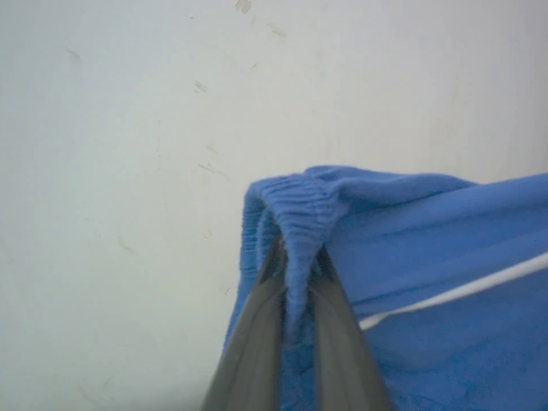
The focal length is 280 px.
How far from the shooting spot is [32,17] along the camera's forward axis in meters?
0.284

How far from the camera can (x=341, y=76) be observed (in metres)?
0.370

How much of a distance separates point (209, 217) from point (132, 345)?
0.246 meters

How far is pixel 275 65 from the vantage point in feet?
1.141

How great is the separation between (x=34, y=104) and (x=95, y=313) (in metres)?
0.279

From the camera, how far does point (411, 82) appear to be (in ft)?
1.295

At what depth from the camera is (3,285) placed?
1.209 ft

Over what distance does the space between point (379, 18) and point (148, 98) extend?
303mm

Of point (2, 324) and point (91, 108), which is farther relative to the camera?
point (2, 324)

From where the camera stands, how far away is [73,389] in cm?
45.2

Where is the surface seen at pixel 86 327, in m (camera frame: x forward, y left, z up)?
(0.418, 0.271, -0.178)

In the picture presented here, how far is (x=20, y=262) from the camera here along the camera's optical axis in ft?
1.195

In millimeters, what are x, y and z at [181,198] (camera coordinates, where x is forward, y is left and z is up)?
(381, 120, 9)

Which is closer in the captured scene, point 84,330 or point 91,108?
point 91,108

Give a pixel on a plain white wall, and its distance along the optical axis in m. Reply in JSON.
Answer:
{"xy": [86, 172], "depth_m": 0.345}

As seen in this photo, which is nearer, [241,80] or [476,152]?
[241,80]

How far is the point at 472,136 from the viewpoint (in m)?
0.456

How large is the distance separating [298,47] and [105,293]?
0.417m
